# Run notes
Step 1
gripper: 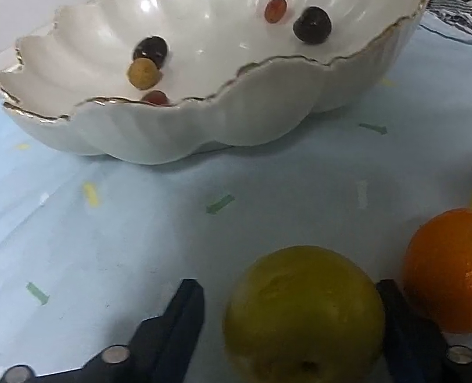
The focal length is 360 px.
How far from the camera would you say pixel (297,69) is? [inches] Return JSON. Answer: {"estimate_in": 4.6}
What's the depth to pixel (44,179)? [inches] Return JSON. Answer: {"estimate_in": 8.1}
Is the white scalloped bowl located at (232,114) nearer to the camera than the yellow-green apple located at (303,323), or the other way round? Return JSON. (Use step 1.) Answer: {"estimate": "yellow-green apple"}
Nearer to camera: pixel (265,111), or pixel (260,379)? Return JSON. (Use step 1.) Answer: {"estimate": "pixel (260,379)"}
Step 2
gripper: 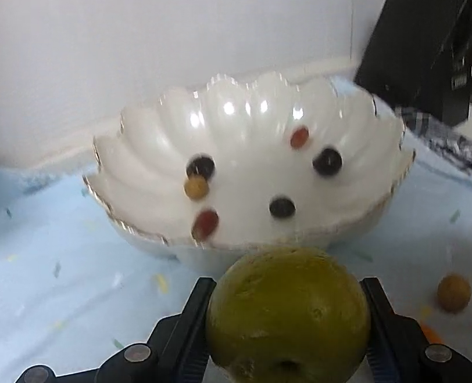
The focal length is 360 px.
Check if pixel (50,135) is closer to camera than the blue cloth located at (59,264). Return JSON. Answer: {"estimate": false}
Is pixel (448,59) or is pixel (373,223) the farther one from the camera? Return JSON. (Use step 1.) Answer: {"estimate": "pixel (448,59)"}
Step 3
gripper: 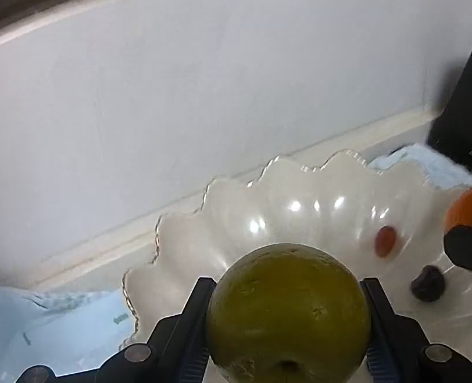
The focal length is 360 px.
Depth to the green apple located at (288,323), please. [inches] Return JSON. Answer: {"estimate_in": 3.2}
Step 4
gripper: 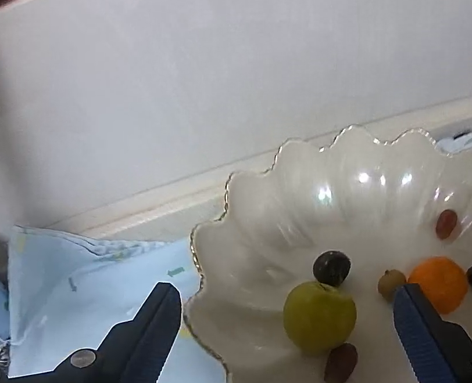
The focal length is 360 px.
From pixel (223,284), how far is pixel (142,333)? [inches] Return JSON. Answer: {"estimate_in": 6.0}
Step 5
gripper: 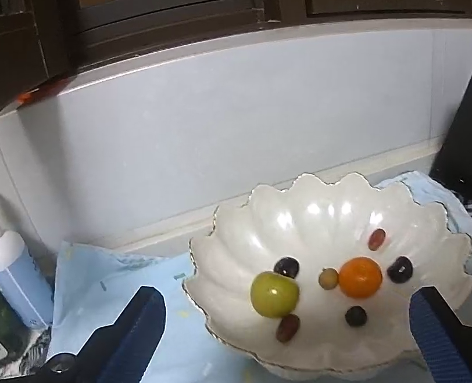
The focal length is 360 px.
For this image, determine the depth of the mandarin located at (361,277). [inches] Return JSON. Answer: {"estimate_in": 12.8}
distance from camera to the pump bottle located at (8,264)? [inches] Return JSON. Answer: {"estimate_in": 12.7}
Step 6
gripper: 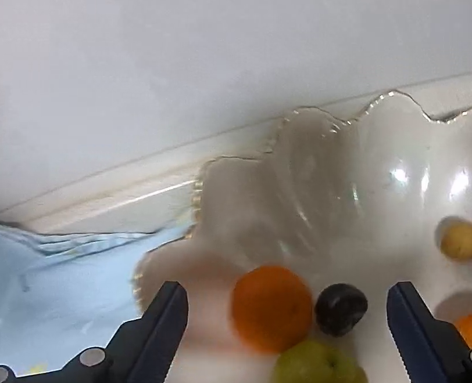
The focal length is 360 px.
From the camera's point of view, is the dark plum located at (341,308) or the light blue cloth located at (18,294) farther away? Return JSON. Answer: {"estimate": "light blue cloth"}
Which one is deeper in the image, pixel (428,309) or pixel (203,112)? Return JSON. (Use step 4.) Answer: {"estimate": "pixel (203,112)"}
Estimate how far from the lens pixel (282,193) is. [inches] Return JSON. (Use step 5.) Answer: {"estimate_in": 17.4}
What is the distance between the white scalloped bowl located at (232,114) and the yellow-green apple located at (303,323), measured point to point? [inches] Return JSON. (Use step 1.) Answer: {"estimate_in": 3.1}
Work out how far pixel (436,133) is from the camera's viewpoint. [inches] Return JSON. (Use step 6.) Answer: {"estimate_in": 7.7}
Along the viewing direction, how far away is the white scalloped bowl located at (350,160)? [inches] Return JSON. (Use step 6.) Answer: {"estimate_in": 8.2}
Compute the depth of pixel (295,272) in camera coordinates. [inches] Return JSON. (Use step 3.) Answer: {"estimate_in": 3.5}
